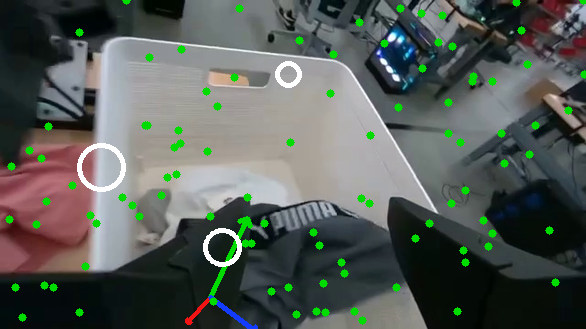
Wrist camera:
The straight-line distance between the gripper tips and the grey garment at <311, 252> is 21 cm.
